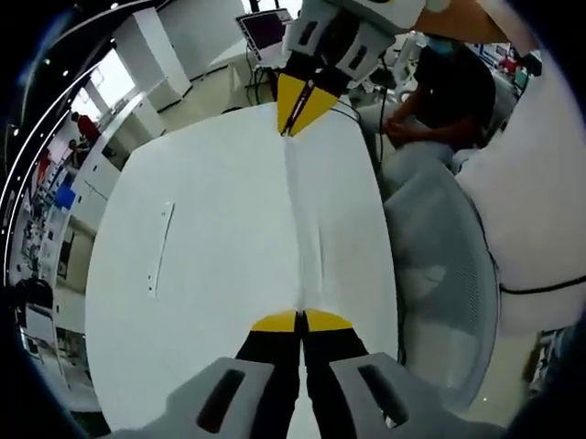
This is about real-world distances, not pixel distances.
How far is it from the spot at pixel (191, 272) over to the spot at pixel (424, 338)? Roughly is fine. Don't use digits.
Answer:
fifty-two centimetres
Of the spot at pixel (378, 242) and the thin pale strip at pixel (160, 247), which sits deeper in the scene? Write "missing" for anything that's not in the picture.
Answer:
the thin pale strip at pixel (160, 247)
